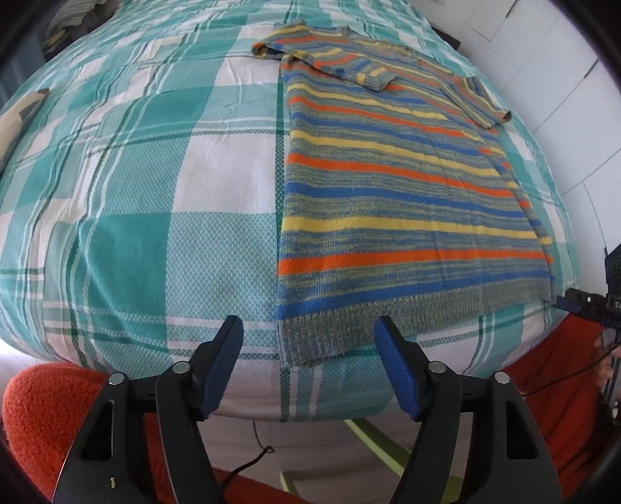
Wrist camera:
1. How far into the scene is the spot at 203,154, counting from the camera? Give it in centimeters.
16.7 centimeters from the camera.
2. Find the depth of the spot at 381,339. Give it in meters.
0.104 meters from the camera.
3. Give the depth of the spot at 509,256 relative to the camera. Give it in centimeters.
Maybe 19.0 centimeters.
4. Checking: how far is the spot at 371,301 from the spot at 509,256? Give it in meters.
I get 0.182 meters.
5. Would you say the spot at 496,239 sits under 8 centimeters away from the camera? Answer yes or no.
No
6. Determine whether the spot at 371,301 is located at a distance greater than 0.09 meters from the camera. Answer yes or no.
Yes
